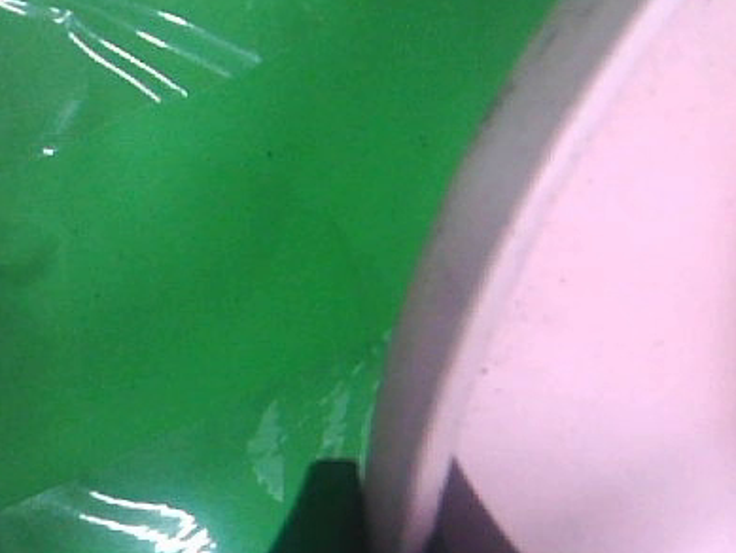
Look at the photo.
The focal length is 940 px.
Question: Which is closest to the camera between the point at 31,336 and the point at 562,343?
A) the point at 31,336
B) the point at 562,343
Answer: B

Question: Is distance camera to the point at 139,44 smaller than 0.44 meters?
A) Yes
B) No
Answer: A

Question: For this image, is the point at 725,74 less than 0.065 meters away from the camera?
A) Yes
B) No
Answer: B

Question: Please verify whether the lens is less than 0.2 meters from the point at 523,146.
A) Yes
B) No
Answer: A

Question: How long would a straight line from the point at 523,146 to the point at 31,336 be?
A) 0.163 meters
B) 0.312 meters
Answer: A

Question: Which one is more in the foreground, the point at 636,538 or the point at 262,125?
A) the point at 262,125
B) the point at 636,538
Answer: B

